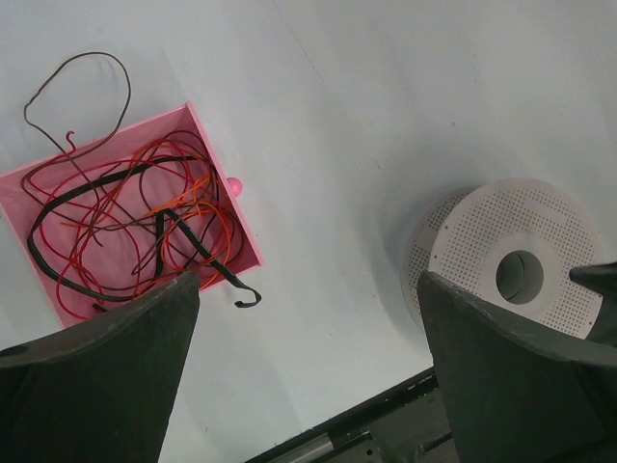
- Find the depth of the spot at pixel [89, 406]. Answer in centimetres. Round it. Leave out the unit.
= 8
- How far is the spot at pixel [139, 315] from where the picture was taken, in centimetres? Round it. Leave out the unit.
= 10
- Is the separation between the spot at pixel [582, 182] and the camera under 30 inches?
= yes
